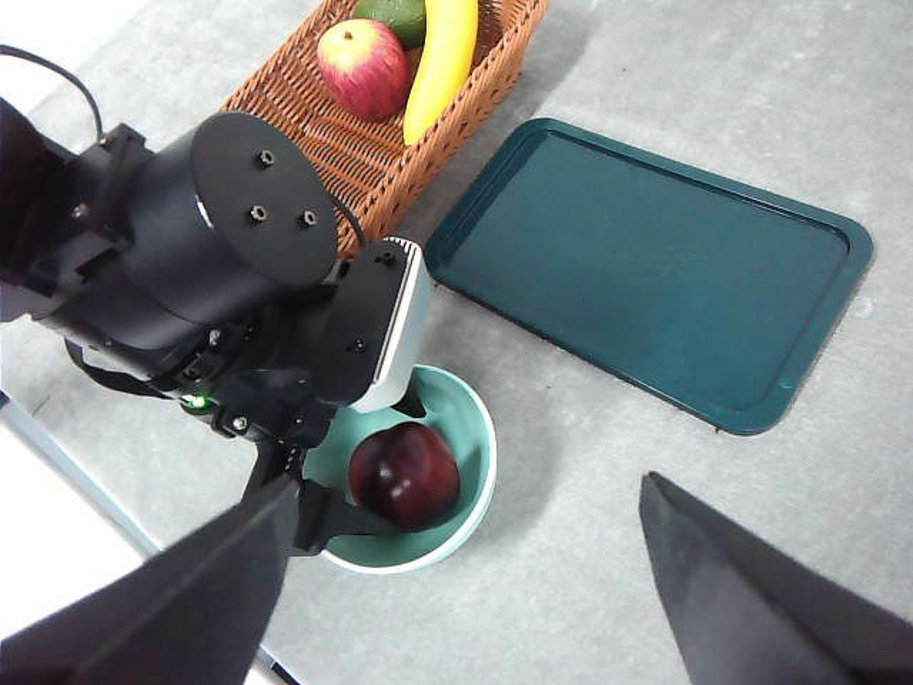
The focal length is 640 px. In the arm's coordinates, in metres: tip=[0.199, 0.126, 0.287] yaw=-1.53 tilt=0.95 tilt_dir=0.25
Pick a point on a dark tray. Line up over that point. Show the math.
Dark tray: pixel (649, 263)
Going straight down, the gripper lands at: (603, 649)
Offset right in the picture: about 0.058 m
Offset up in the picture: about 0.234 m
Picture right, in the arm's axes = (cos(yaw), sin(yaw)) = (cos(-1.53), sin(-1.53)) = (0.041, -0.999)
Picture up, in the arm's axes = (-sin(yaw), cos(yaw)) = (0.999, 0.041)
Move = offset right * picture right + offset up * picture up = 0.058 * (0.041, -0.999) + 0.234 * (0.999, 0.041) = (0.236, -0.048) m
New position = tip + move = (0.199, 0.126) + (0.236, -0.048) = (0.435, 0.078) m
Length of the move = sqrt(0.236^2 + (-0.048)^2) = 0.241 m
Lined up already (within 0.02 m)? 0.241 >= 0.02, so no
